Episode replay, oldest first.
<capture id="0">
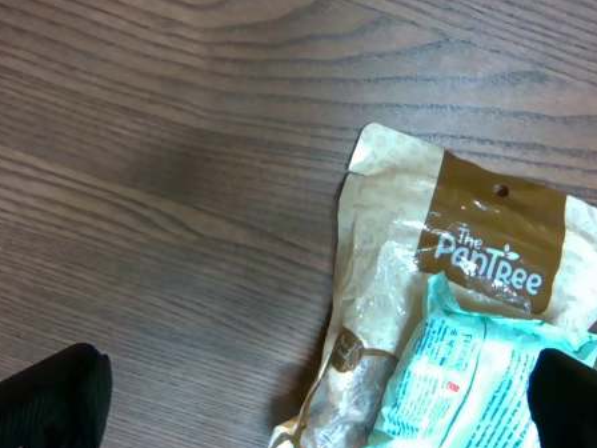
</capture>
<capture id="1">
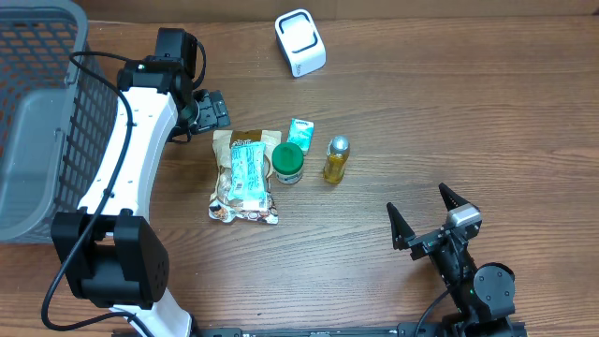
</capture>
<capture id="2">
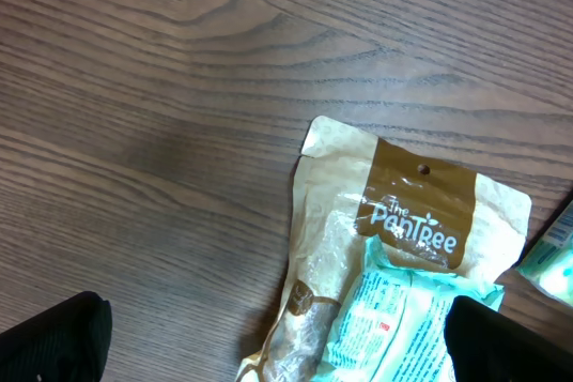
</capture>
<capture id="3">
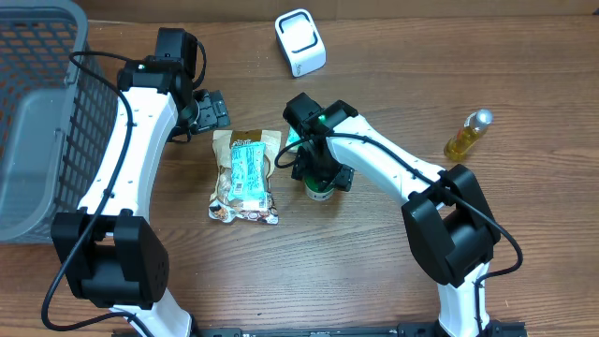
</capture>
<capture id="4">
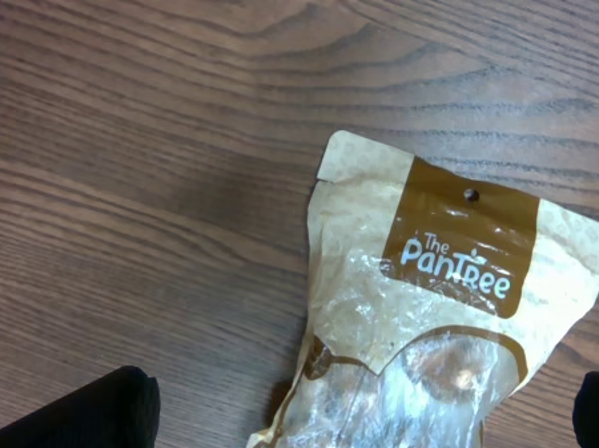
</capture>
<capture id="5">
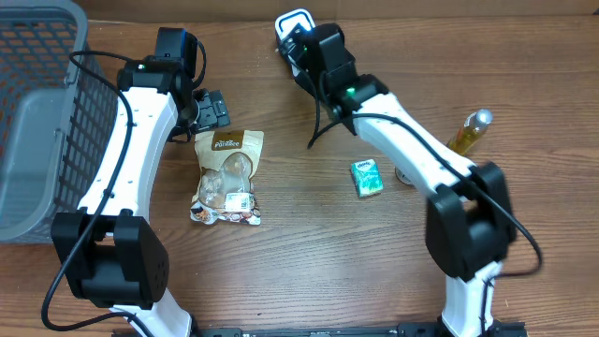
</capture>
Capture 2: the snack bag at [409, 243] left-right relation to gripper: right
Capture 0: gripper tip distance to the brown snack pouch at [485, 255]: 14.1cm
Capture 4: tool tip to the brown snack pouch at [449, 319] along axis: 10.1cm
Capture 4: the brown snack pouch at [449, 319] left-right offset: 4.4cm to the right
